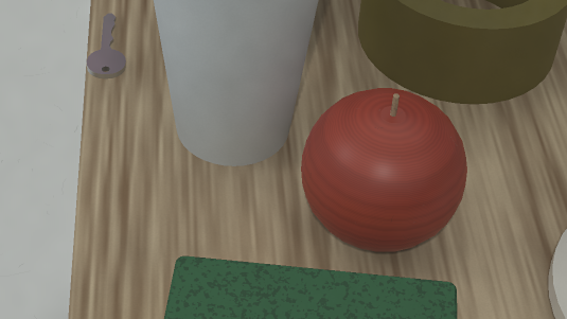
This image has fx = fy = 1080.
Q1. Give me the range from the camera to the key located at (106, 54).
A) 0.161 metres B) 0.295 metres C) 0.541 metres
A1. C) 0.541 metres

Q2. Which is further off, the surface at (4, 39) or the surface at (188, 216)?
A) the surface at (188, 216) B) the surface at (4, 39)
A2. B) the surface at (4, 39)

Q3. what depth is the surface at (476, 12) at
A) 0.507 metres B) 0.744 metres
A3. A) 0.507 metres

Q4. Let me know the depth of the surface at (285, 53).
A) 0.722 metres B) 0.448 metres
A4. B) 0.448 metres

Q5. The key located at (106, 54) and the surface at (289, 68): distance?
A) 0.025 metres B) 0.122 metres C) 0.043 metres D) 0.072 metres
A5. B) 0.122 metres

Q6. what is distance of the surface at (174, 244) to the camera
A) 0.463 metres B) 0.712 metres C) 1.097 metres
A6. A) 0.463 metres

